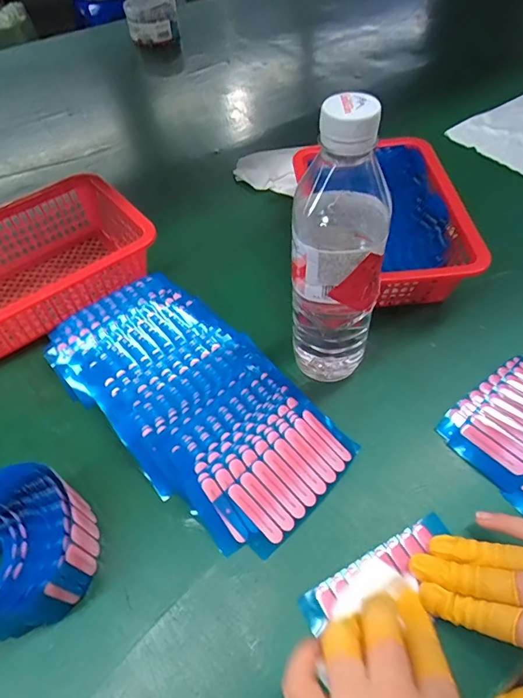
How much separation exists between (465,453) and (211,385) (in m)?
0.211

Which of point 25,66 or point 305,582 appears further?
point 25,66

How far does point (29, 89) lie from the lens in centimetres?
79.9

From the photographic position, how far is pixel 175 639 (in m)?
0.288

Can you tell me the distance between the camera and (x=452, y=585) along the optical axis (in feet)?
0.932

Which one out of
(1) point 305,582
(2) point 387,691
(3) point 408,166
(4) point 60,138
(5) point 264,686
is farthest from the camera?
(4) point 60,138

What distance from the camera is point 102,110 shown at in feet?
2.443

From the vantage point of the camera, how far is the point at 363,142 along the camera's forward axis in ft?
0.781

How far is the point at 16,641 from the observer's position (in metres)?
0.288

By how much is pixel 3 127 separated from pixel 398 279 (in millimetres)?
701

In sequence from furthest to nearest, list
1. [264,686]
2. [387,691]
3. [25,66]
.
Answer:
[25,66] → [264,686] → [387,691]

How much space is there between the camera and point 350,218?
1.040ft

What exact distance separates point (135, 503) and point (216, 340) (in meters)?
0.151

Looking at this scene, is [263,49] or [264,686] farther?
[263,49]

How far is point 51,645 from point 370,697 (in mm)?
202

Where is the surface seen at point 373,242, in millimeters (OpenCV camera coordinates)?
(81, -77, 321)

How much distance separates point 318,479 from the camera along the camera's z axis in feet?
1.101

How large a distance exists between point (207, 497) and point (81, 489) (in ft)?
0.343

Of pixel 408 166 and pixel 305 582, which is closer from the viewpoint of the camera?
pixel 305 582

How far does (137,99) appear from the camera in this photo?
75.8 centimetres

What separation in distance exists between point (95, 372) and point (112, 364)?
0.053 feet

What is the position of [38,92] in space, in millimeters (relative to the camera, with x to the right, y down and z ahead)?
(-393, -452, 788)

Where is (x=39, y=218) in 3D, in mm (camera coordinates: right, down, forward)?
(-249, -146, 502)
